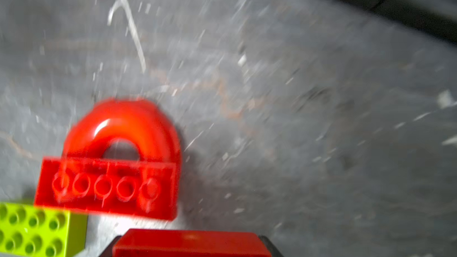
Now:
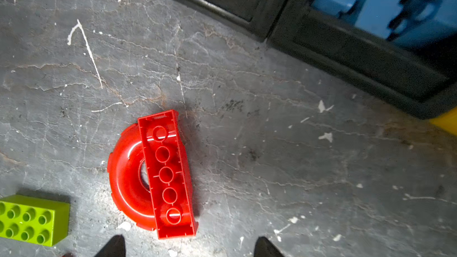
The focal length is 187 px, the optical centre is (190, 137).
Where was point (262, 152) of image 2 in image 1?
[360, 157]
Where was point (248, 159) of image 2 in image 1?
[340, 167]
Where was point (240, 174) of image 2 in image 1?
[328, 186]
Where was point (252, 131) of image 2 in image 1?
[344, 129]
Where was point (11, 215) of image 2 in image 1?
[13, 221]
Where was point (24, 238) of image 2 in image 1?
[28, 251]
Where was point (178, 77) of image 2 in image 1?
[242, 58]
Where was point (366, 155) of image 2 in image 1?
out of view
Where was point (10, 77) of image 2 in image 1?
[38, 56]
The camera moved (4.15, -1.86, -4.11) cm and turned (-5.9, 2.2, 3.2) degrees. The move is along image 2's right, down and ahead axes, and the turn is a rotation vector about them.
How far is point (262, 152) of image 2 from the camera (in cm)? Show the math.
Match in image 1: (360, 157)
Lens distortion: small
Without the rotation = (360, 157) rotated by (5.9, -2.2, -3.2) degrees = (347, 128)
Shift in x = 347 - 262 = 85 px
Pixels from centre = 347 - 190 = 157 px
Depth = (focal length · move right - pixels from centre · move ahead) / shift = (187 · 4.15 - 157 · (-4.11)) / 85 = (776.05 - (-645.27)) / 85 = 1421.32 / 85 = 16.7 cm
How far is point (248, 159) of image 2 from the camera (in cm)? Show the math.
Match in image 1: (340, 167)
Lens distortion: small
Without the rotation = (340, 167) rotated by (5.9, -2.2, -3.2) degrees = (328, 139)
Shift in x = 328 - 248 = 80 px
Pixels from centre = 328 - 190 = 138 px
Depth = (focal length · move right - pixels from centre · move ahead) / shift = (187 · 4.15 - 138 · (-4.11)) / 80 = (776.05 - (-567.18)) / 80 = 1343.23 / 80 = 16.8 cm
